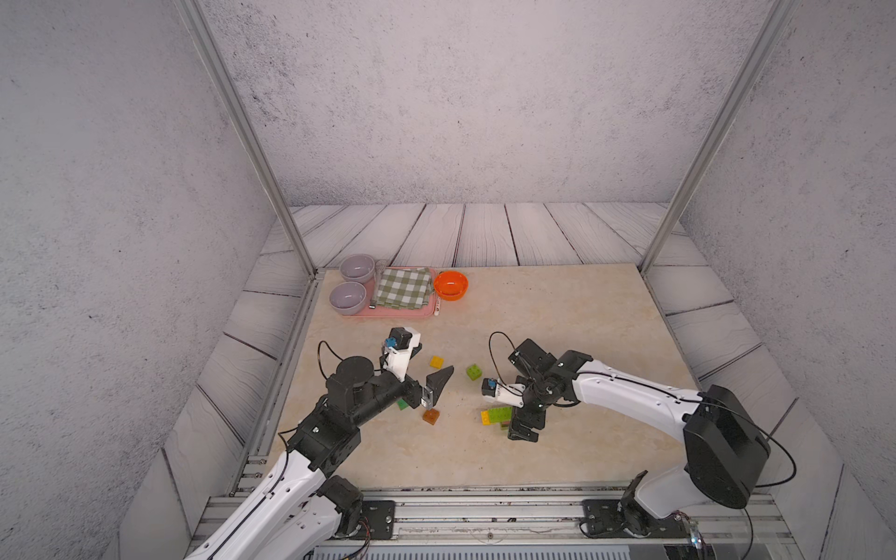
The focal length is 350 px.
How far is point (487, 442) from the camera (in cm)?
85.6
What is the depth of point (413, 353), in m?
0.726
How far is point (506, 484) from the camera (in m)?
0.815
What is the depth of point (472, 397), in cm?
93.7
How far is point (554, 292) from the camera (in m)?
1.171
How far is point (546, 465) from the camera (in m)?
0.821
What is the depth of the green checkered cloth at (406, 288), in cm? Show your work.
Edge pixels: (378, 288), (433, 288)
Actual span ≈ 18.0 cm
Span in the image = 433 - 378 = 55 px
Distance from the camera = focal length · actual span / span in the image = 350 · 18.0 / 55 = 114.5 cm
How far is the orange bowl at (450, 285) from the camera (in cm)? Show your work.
Edge pixels: (433, 285), (468, 285)
Actual span ≈ 11.4 cm
Span in the image = 468 - 433 = 35 px
Distance from the camera = focal length · actual span / span in the image = 350 · 11.4 / 35 = 114.0 cm
